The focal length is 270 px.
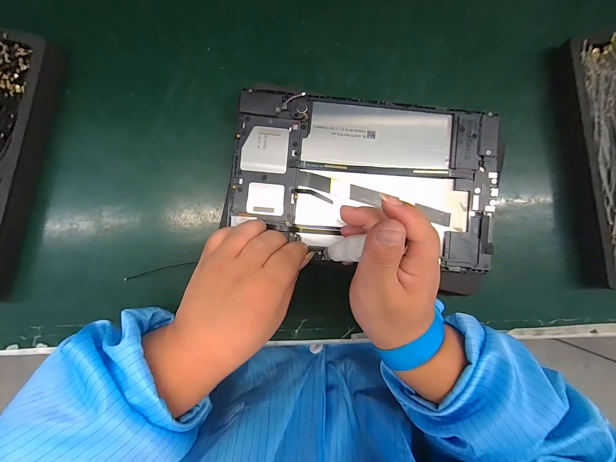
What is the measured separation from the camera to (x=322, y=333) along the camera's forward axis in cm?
27.1

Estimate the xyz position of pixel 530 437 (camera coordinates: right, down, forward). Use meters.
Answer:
(0.136, 0.126, 0.165)

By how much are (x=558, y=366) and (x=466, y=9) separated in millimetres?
1596

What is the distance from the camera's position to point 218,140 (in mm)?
275

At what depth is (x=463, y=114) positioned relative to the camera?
252mm

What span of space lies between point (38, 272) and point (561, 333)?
52.3 cm

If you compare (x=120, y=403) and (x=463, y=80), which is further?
(x=463, y=80)

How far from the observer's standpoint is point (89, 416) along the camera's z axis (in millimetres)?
154

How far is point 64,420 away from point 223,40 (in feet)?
1.073

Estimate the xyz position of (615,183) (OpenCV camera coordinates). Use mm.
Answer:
(301, -46, 266)

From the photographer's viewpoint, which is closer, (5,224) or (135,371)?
(135,371)

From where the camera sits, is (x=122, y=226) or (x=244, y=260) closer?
(x=244, y=260)

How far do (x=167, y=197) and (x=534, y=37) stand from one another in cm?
40.4

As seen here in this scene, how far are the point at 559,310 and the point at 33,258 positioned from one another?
532 millimetres

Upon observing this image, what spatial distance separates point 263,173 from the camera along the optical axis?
0.810ft

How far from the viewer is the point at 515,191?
284 millimetres

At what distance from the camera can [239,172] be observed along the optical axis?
24.6 centimetres

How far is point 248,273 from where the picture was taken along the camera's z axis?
0.192m

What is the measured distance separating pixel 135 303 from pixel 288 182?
189 millimetres

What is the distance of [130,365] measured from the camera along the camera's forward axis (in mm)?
163

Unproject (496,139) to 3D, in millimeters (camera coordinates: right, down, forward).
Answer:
(174, -84, 251)
